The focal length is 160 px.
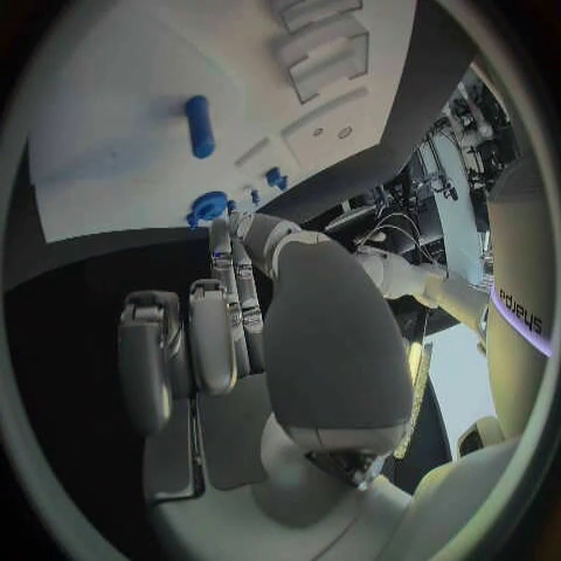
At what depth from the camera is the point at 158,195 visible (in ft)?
0.516

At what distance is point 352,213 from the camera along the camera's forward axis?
1.508m

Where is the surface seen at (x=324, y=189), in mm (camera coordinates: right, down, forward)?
(138, -209, 412)

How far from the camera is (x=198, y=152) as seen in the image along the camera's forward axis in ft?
0.265

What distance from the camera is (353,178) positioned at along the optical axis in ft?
1.291

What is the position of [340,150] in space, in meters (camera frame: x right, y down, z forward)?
(0.113, -0.183, 0.226)

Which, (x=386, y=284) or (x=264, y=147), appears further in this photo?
(x=386, y=284)

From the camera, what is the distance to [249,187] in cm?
25.3

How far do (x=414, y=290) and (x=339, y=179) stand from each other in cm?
36.0

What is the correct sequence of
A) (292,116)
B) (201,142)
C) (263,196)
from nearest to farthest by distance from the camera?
(201,142), (292,116), (263,196)

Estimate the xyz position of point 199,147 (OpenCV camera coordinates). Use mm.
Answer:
(-49, -67, 79)

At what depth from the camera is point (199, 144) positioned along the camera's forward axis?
0.078m

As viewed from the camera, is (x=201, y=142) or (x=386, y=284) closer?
(x=201, y=142)

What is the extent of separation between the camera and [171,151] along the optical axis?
0.373 ft

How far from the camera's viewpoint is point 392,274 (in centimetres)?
39.0

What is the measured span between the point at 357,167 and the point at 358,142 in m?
0.135

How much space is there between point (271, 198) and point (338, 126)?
7.78 inches

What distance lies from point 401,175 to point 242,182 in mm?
700

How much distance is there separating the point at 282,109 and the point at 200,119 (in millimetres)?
91

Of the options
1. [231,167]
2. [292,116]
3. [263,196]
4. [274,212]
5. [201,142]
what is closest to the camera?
[201,142]

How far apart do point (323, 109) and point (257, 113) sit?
0.076 meters

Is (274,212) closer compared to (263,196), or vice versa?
(263,196)

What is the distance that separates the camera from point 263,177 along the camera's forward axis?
236mm
